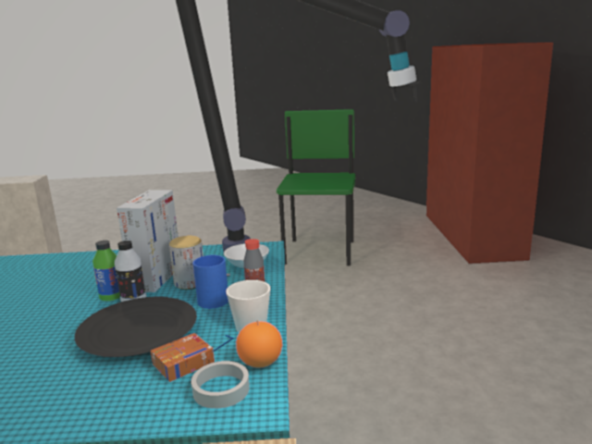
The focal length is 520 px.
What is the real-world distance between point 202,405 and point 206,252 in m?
0.659

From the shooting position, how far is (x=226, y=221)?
53.69 inches

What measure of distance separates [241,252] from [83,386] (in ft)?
1.880

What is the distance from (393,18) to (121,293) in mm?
911

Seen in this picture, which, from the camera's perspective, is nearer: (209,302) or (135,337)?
(135,337)

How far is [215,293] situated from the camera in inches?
43.28

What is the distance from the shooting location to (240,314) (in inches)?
38.60

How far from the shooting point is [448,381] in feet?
6.398

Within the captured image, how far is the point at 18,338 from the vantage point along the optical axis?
1.027m

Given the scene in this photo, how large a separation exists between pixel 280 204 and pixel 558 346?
155.1 centimetres

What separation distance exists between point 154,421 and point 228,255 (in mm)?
591

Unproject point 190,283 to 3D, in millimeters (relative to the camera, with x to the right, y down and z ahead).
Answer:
(-244, 142, 1194)

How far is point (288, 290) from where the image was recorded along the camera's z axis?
2739 millimetres

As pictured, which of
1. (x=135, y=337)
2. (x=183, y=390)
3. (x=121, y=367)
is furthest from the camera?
(x=135, y=337)

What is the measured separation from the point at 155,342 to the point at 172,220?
14.87 inches

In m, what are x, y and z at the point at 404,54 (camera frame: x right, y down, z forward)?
(0.274, -0.423, 1.303)

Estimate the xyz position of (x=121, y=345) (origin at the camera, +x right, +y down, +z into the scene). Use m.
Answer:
(-0.329, 0.233, 0.976)

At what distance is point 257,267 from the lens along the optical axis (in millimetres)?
1095

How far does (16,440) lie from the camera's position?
75.0cm

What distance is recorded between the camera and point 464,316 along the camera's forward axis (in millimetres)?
2401

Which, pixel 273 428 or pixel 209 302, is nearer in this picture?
pixel 273 428

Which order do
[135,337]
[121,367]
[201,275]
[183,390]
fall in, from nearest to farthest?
[183,390], [121,367], [135,337], [201,275]
